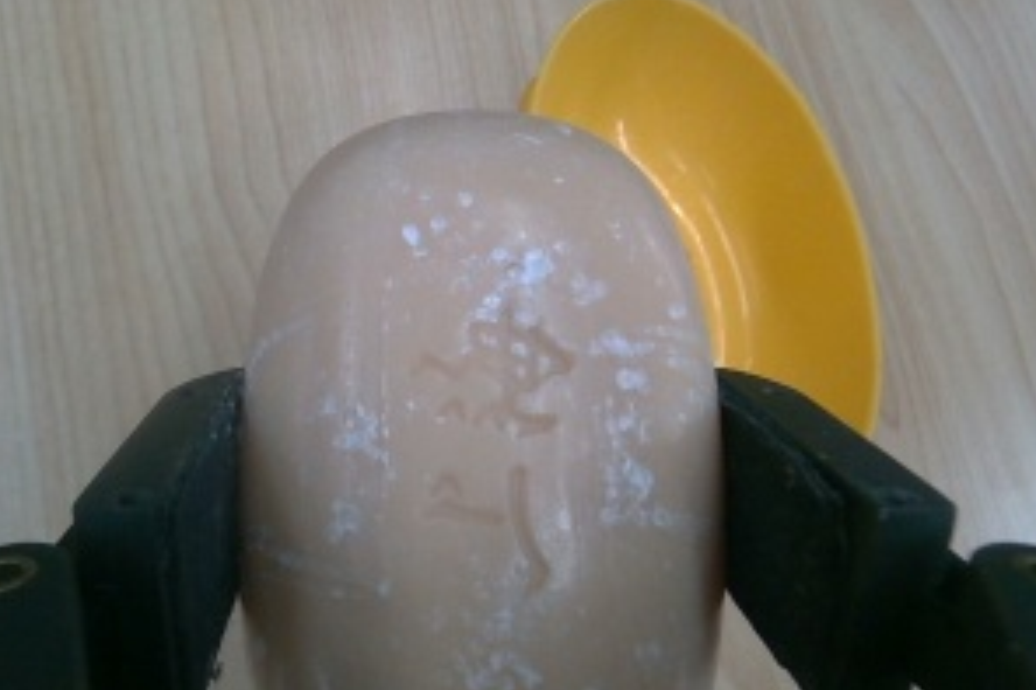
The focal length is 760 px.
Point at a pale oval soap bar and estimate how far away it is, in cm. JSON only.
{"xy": [481, 450], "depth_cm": 7.3}
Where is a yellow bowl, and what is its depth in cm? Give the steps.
Pixel: (656, 78)
Opposite edges: (591, 9), (880, 387)
Size in pixels = √((880 − 591)² + (387 − 9)²) = 476 px
True size ≈ 10.8 cm
Depth = focal length × true size ÷ size in pixels = 760 × 10.8 ÷ 476 = 17.2 cm
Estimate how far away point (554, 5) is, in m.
0.238
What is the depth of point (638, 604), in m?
0.075
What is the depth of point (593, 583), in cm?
7.3
